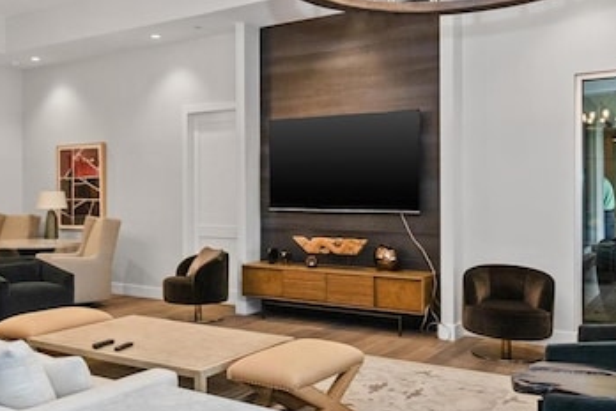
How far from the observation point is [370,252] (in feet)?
21.8

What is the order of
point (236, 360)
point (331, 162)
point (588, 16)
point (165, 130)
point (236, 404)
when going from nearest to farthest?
point (236, 404)
point (236, 360)
point (588, 16)
point (331, 162)
point (165, 130)

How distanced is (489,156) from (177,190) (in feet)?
12.1

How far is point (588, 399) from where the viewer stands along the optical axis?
2.50m

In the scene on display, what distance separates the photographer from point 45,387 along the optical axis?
2.43 metres

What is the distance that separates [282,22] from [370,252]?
258cm

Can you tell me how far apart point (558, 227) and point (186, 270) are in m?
3.59

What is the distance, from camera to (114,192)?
850 cm

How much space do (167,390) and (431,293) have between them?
390 cm

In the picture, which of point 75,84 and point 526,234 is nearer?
point 526,234

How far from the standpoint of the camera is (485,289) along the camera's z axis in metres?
5.74

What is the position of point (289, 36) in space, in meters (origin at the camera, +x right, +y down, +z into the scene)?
(-0.20, -1.81, 7.04)

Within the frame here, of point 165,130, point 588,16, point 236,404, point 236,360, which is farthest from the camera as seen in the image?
point 165,130

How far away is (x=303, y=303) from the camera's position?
6670 millimetres

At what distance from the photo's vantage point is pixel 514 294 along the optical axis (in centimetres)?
570

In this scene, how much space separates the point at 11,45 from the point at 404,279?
581 cm

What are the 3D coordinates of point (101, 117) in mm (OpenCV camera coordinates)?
(-2703, -1149, 8588)

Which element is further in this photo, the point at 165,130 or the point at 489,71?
the point at 165,130

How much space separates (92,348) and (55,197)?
203 inches

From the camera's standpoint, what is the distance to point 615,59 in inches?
215

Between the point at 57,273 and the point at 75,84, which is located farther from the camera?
the point at 75,84

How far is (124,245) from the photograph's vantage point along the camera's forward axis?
8.45m

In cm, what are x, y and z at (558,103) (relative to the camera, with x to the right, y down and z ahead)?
(211, -87, 573)
